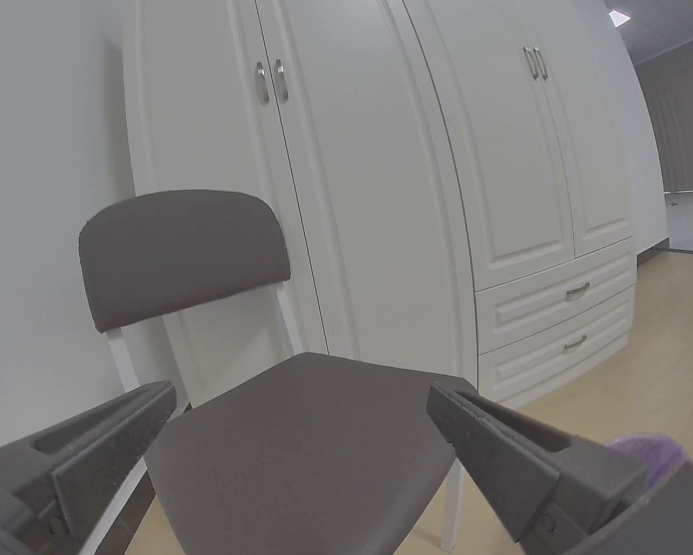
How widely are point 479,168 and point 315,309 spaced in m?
0.546

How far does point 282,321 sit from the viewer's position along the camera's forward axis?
59.1 cm

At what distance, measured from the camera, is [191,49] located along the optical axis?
496 millimetres

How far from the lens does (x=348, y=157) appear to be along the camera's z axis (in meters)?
0.611

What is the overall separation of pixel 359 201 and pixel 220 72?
46.9cm

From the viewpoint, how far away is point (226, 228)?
47.9 centimetres

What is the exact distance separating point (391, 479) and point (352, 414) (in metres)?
0.118

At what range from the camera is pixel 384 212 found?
25.46 inches

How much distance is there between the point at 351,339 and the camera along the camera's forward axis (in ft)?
2.264

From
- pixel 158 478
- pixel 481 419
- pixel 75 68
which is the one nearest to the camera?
pixel 481 419

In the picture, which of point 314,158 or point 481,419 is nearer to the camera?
point 481,419

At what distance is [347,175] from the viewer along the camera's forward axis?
0.618 metres

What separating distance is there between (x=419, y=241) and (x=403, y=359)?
0.303 meters

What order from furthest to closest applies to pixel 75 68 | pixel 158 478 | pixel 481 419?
pixel 75 68, pixel 158 478, pixel 481 419

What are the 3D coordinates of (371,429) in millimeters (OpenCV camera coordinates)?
(34, 185, 325)

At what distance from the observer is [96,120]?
23.41 inches

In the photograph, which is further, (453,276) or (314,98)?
(453,276)

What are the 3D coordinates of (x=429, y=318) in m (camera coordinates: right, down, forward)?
(0.212, 0.106, 0.712)

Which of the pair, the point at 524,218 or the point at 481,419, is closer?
the point at 481,419

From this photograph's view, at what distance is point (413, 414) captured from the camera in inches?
13.28

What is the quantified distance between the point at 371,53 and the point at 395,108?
0.160 metres

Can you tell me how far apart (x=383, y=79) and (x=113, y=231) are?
667 millimetres

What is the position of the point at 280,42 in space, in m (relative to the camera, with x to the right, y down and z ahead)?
(-0.144, -0.575, 0.532)
